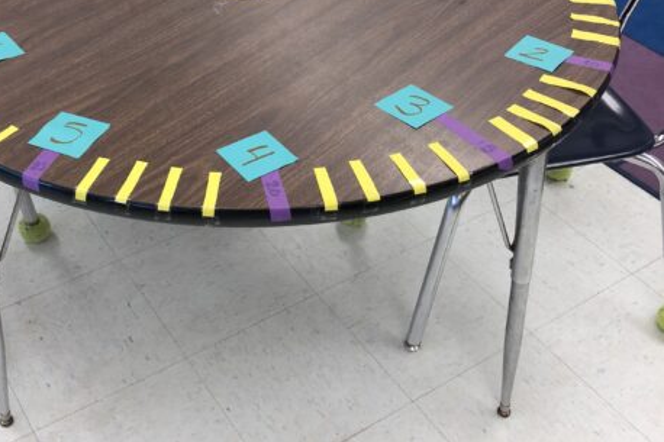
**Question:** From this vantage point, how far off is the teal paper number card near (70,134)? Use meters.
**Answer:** ~1.647 m

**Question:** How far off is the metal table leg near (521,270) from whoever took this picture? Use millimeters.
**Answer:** ~1999 mm

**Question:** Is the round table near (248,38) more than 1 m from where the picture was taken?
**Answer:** yes

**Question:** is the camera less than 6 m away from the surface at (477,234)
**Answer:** yes

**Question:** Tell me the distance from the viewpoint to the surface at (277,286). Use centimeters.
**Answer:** ~243.8 cm

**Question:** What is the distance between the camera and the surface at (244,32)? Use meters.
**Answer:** ~1.861 m

